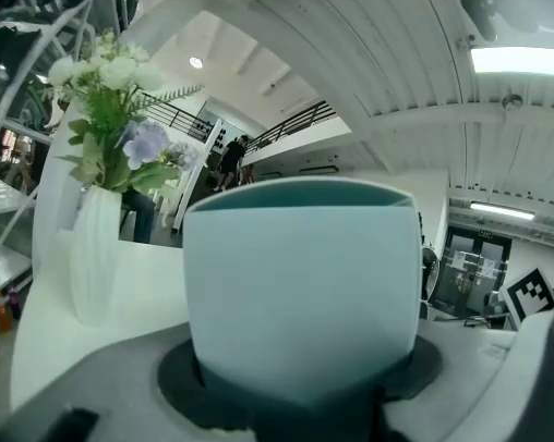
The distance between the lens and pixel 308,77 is 1.5 metres.
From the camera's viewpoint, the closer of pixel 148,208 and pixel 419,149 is pixel 148,208.
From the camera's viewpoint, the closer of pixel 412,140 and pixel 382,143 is pixel 412,140.
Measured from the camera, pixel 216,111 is 6.6 metres away.
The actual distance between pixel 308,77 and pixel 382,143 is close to 1.5 metres.
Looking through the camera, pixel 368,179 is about 3.0 metres away.
